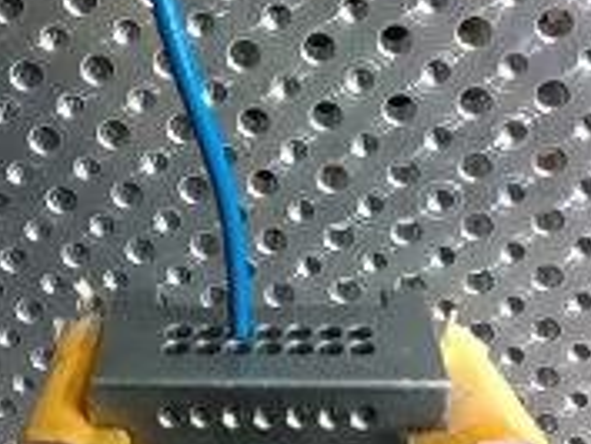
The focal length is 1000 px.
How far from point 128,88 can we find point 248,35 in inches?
1.45

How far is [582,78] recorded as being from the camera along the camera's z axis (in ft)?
0.880

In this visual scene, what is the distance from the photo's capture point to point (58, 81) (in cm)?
27.2

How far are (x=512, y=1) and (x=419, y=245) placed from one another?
77 millimetres

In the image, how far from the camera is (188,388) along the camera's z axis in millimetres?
112

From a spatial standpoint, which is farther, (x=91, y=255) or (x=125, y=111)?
(x=91, y=255)

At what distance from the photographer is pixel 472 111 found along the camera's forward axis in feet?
0.905

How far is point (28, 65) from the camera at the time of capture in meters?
0.274

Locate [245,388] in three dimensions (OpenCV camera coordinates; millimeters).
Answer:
(-6, 19, 112)

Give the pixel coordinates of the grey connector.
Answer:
(268, 365)

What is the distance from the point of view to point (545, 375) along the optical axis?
1.077ft

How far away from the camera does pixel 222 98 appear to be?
0.277 m

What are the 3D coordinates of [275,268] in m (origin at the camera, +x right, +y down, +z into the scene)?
(-0.006, 0.014, 0.305)

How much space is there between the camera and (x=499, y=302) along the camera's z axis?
0.309m

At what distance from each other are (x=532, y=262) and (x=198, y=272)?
10.0cm

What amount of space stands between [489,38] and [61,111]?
4.63 inches

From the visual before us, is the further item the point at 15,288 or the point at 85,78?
the point at 15,288
